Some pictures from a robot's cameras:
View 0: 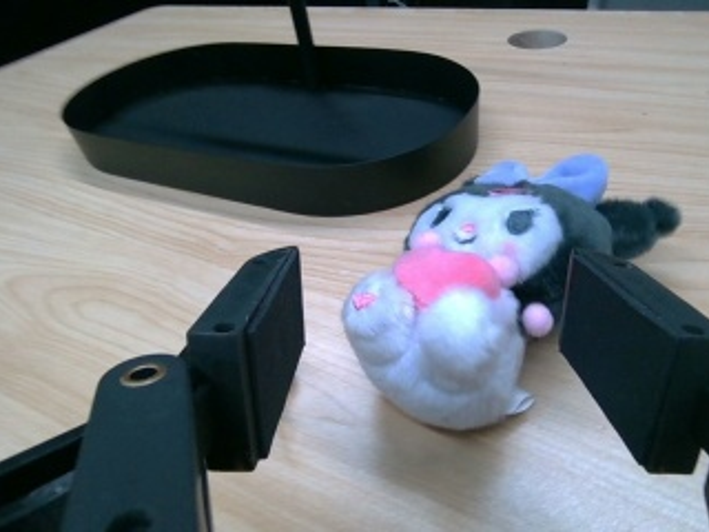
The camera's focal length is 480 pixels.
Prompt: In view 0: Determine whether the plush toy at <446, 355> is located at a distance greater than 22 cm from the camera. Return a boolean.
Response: false

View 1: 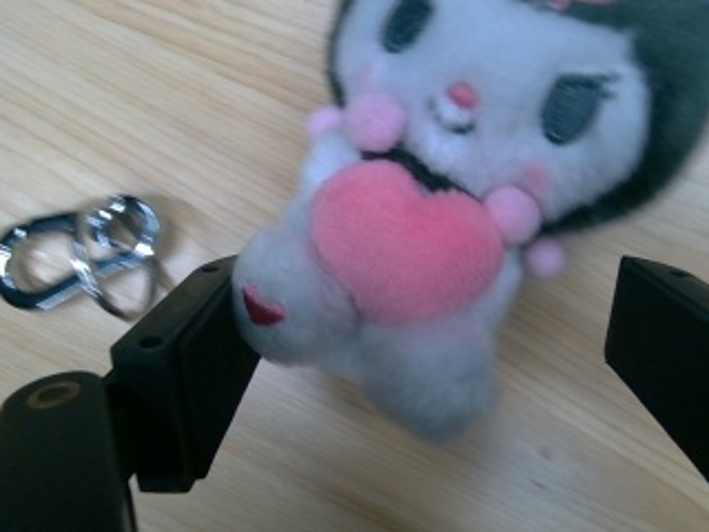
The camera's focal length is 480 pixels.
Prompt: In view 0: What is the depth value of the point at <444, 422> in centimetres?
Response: 14.1

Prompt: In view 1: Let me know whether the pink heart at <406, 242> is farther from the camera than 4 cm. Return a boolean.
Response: true

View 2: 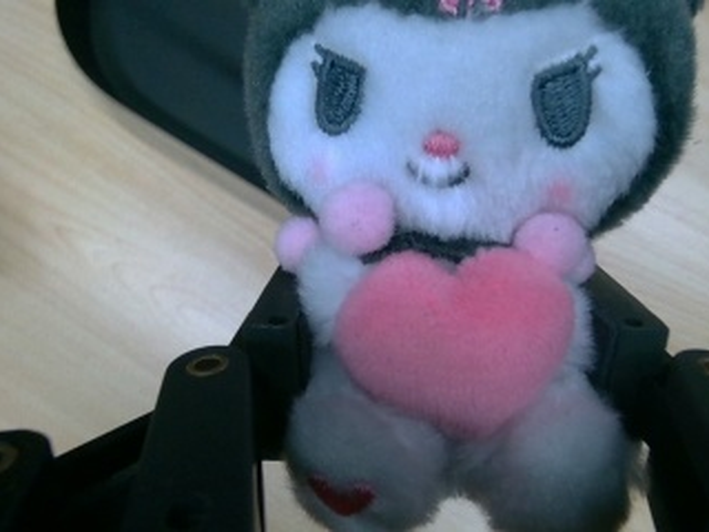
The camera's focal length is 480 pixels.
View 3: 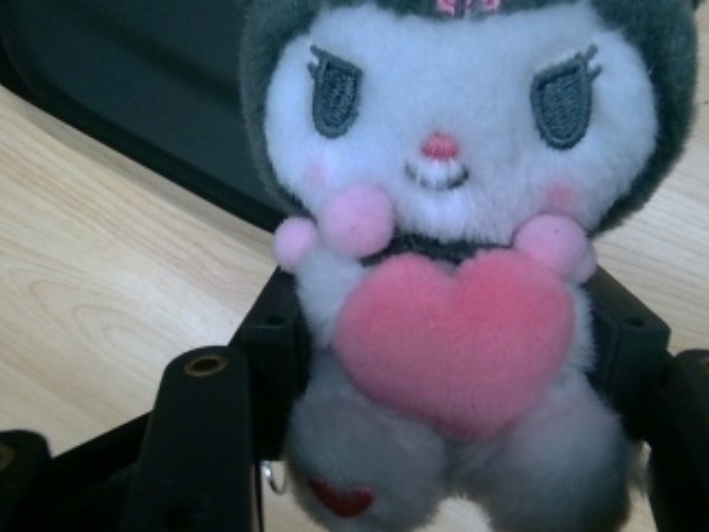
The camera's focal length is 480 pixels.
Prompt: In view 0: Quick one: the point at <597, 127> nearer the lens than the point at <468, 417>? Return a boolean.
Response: false

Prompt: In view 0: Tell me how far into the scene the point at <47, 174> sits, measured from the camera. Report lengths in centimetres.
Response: 34.2

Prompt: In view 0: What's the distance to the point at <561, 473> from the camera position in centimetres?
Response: 13.9

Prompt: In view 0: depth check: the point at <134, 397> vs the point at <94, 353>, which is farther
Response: point at <94, 353>

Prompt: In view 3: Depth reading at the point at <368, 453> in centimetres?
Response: 7.1

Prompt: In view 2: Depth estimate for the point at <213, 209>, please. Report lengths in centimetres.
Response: 31.1

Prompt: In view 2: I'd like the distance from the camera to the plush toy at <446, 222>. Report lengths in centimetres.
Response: 7.6

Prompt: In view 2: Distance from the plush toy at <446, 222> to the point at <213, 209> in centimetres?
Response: 25.9

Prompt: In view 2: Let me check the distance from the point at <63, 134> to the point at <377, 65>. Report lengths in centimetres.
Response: 32.4

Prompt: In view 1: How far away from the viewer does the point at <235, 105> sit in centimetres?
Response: 12.7

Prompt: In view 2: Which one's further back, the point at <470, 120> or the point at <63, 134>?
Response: point at <63, 134>

